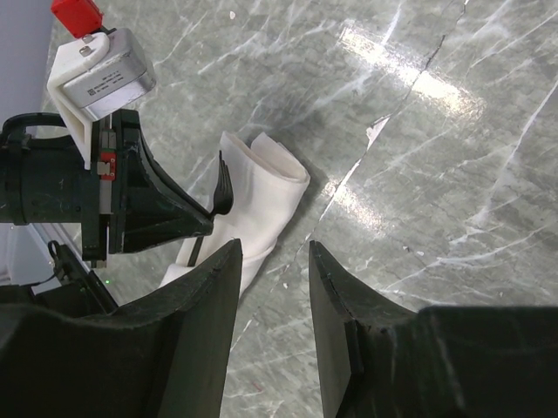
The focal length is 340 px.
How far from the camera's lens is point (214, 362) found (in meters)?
0.100

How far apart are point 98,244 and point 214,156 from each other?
0.155 meters

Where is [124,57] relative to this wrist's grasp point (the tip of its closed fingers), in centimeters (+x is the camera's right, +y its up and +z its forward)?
(-7.5, 9.3, 2.1)

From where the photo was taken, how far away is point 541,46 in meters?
0.196

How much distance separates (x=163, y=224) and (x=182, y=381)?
219mm

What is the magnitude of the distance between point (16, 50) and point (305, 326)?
1.932ft

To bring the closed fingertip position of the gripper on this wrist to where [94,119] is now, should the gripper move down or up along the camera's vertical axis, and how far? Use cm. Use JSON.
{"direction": "up", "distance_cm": 6.6}

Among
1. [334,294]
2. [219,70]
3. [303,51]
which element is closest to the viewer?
[334,294]

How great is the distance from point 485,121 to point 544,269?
3.92 inches

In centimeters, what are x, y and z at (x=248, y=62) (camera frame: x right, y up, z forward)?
(-3.4, 13.3, 31.3)

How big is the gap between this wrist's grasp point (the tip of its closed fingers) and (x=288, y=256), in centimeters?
17.3

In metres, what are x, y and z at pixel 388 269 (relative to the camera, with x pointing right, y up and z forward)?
(0.080, -0.049, 0.267)

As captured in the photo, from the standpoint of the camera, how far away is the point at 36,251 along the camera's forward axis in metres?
0.647

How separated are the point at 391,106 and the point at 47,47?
1.881 feet

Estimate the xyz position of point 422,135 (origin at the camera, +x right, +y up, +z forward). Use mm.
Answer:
(96, 50, 239)

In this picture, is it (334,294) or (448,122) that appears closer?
(334,294)

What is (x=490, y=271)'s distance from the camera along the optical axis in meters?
0.227

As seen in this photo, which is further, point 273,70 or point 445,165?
point 273,70

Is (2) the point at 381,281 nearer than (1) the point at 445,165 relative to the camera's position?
No

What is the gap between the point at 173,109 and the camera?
379 millimetres

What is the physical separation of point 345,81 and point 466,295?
0.180 m

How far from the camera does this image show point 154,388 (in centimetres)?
6.2

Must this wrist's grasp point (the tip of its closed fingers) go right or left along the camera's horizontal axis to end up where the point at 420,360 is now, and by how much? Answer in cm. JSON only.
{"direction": "right", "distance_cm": 1.9}

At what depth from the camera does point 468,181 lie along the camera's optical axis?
227 millimetres

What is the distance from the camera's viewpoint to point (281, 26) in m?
0.288

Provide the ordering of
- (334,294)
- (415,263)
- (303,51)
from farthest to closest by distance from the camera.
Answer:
(303,51)
(415,263)
(334,294)

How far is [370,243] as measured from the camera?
0.273m
